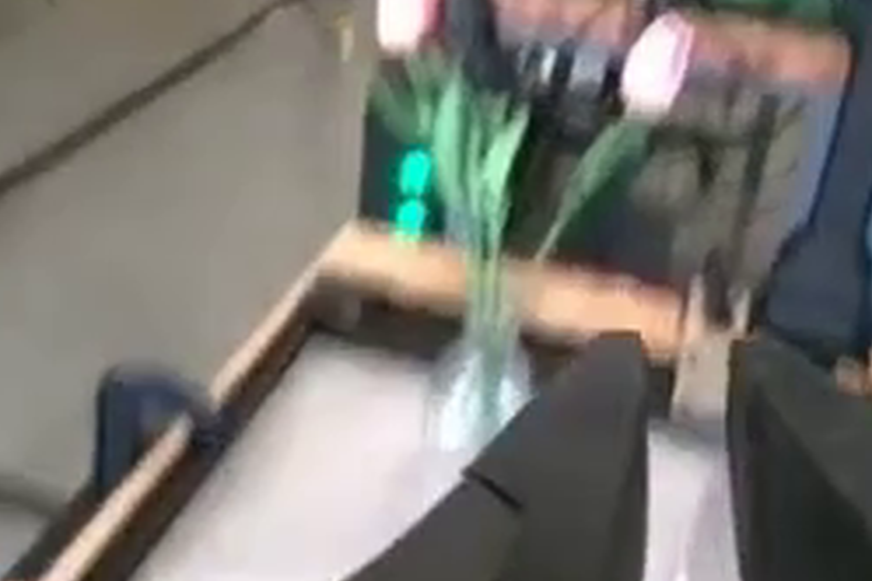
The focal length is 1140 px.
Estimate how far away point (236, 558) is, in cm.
66.3
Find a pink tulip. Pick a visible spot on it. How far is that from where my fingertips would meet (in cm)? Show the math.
Where the fingertips would meet: at (697, 393), depth ≈ 11.0 cm
Pink tulip: at (660, 57), depth ≈ 63.1 cm
Ahead = object depth − fingertip depth = 63.1 − 11.0 = 52.1 cm
Right of the fingertips ≈ 2.8 cm
Down from the fingertips ≈ -9.5 cm
Straight-line distance = √(ahead² + right² + down²) = √(52.1² + 2.8² + (-9.5)²) = 53.0 cm
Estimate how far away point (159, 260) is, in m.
2.503
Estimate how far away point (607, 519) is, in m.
0.068
